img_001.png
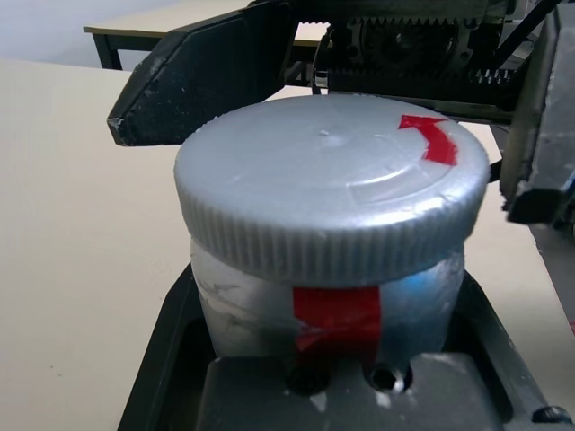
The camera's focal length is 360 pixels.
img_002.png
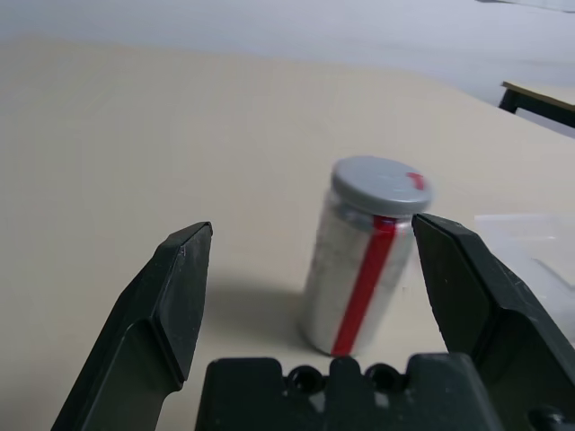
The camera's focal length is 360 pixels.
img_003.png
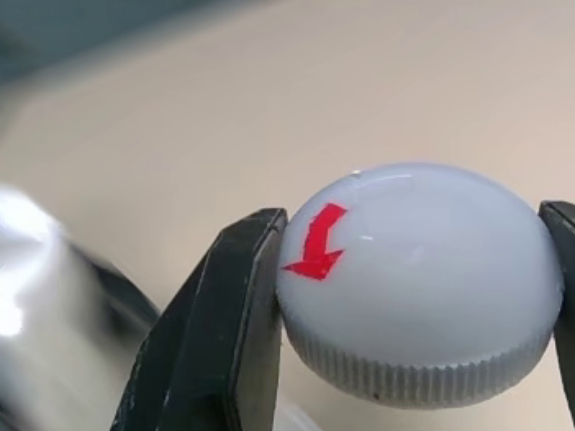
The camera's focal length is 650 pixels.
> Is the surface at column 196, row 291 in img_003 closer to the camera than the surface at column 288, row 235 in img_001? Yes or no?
no
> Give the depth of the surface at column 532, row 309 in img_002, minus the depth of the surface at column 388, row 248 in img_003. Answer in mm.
-34
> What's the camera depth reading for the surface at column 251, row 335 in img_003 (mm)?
93
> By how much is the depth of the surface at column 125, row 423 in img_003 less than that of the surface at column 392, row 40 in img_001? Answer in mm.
41
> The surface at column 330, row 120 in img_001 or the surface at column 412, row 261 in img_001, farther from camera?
surface at column 330, row 120 in img_001
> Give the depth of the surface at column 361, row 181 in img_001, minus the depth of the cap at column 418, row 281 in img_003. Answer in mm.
-42
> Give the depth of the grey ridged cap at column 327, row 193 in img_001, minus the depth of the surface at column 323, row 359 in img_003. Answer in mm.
-46
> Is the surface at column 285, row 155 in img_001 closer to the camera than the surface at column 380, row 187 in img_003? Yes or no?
yes
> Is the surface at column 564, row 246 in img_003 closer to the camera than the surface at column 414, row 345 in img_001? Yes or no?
no
